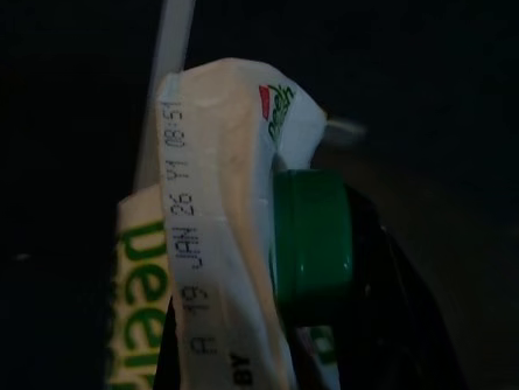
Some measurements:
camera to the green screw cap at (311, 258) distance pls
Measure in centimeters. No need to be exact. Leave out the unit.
7
